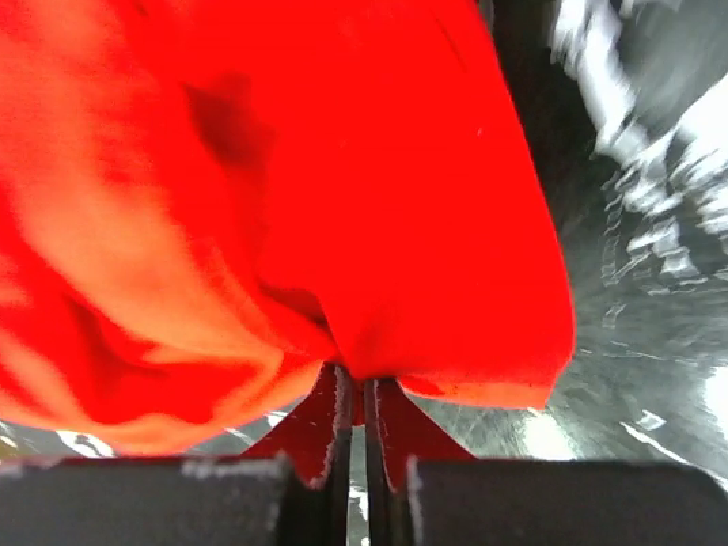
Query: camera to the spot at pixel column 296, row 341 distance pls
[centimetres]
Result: 15.8cm
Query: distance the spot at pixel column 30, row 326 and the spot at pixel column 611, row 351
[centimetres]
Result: 19.0cm
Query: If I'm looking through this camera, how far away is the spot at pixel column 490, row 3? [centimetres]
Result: 12.4cm
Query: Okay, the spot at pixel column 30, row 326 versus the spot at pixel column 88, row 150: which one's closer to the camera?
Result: the spot at pixel column 88, row 150
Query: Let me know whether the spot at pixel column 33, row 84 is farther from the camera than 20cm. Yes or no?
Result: no
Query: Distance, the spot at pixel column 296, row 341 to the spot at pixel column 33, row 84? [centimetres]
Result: 10.5cm
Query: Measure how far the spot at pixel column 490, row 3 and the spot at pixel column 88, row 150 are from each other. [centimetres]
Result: 11.6cm
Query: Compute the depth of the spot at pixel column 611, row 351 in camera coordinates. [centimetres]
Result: 15.7cm
